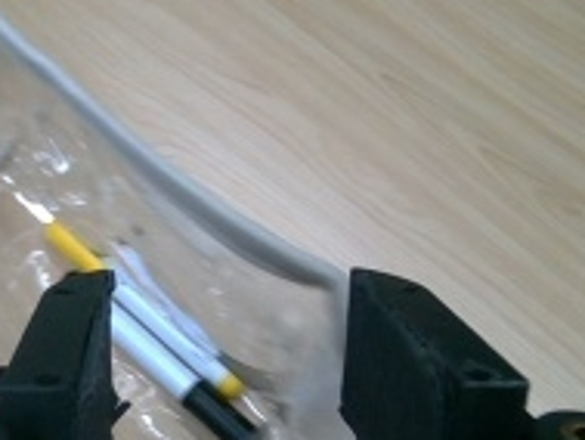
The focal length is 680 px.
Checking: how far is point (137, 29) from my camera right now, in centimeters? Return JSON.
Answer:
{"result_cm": 43.7}
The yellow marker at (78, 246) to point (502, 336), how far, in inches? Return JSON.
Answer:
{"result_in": 8.8}
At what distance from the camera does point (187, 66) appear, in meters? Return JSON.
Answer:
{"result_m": 0.427}
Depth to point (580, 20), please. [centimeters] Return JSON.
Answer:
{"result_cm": 48.8}
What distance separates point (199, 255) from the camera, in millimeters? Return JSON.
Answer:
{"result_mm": 361}
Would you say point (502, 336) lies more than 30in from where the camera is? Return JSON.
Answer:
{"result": false}
